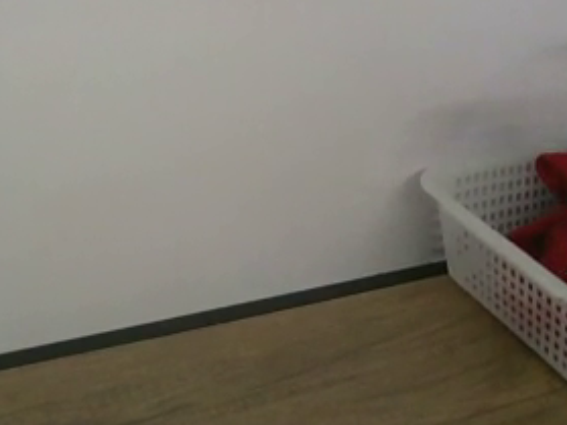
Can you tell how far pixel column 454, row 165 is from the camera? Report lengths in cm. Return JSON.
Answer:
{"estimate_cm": 77.7}
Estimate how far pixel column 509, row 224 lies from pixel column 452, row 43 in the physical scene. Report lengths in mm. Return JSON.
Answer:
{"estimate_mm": 203}
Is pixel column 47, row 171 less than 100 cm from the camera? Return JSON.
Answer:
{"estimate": true}
